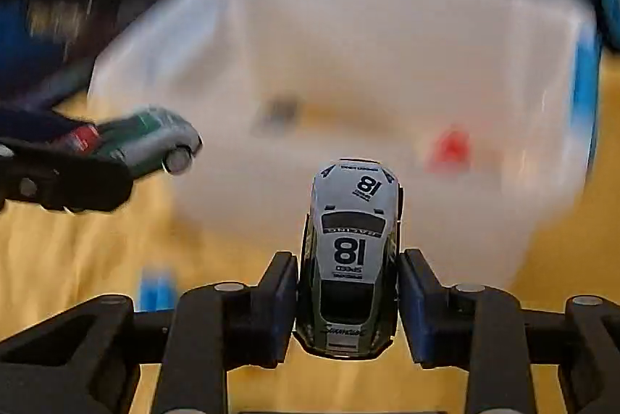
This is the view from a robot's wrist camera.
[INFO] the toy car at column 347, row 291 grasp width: 0.9 inches
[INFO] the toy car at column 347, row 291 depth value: 4.8 inches
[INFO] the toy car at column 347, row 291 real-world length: 1.9 inches
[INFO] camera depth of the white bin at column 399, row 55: 15.0 inches
